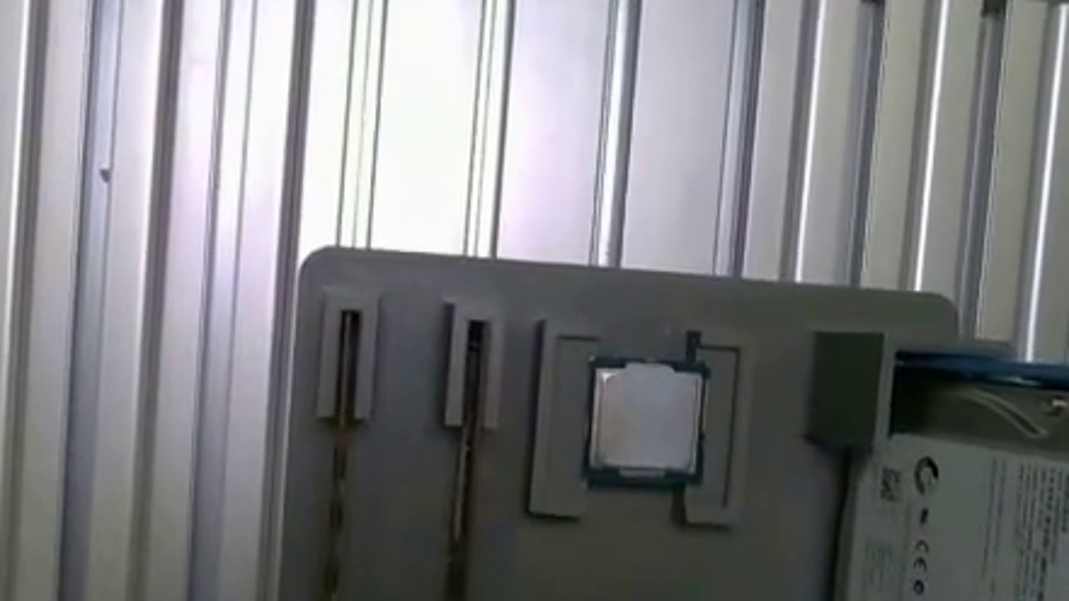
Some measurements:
(1) More than 14 mm wide: is that true of the square silver processor chip at (646, 422)?
Solution: Yes.
